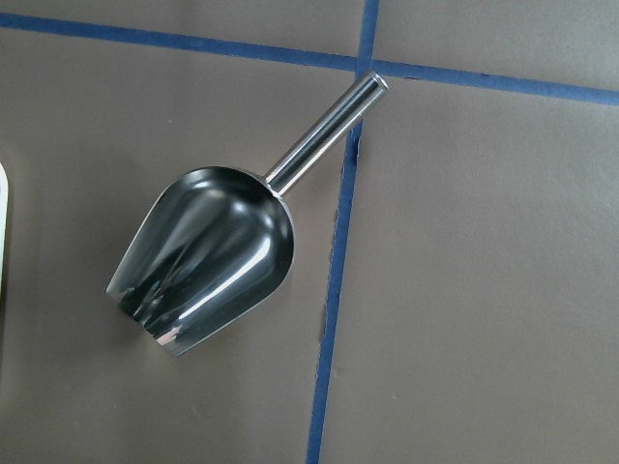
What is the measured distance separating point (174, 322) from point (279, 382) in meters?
0.09

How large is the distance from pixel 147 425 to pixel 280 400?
0.10 m

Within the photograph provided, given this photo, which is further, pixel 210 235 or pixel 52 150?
pixel 52 150

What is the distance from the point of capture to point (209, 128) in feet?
1.06

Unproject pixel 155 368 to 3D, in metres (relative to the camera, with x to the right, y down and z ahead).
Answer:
(-0.118, 0.105, 0.339)

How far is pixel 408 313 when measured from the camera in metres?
0.34

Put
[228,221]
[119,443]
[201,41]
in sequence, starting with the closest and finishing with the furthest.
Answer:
1. [228,221]
2. [201,41]
3. [119,443]

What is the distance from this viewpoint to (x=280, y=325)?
13.31 inches

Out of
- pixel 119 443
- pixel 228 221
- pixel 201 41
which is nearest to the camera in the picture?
pixel 228 221

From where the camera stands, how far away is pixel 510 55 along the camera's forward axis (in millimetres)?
323

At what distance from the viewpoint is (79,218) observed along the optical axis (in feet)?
1.08

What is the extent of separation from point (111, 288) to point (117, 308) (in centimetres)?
2.8

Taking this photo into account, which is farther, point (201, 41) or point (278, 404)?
point (278, 404)

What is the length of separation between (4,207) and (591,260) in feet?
1.42

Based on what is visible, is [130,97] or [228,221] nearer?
[228,221]

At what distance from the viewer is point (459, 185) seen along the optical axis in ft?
1.09

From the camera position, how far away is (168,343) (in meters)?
0.32

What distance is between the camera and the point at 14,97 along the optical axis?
31.9cm

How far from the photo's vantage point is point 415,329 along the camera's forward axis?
341mm

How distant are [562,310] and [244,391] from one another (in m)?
0.25

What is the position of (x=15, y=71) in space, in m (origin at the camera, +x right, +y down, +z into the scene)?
(-0.210, -0.114, 0.317)

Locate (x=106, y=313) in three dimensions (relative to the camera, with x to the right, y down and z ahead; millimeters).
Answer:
(-152, 62, 334)

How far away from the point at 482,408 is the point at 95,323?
303mm
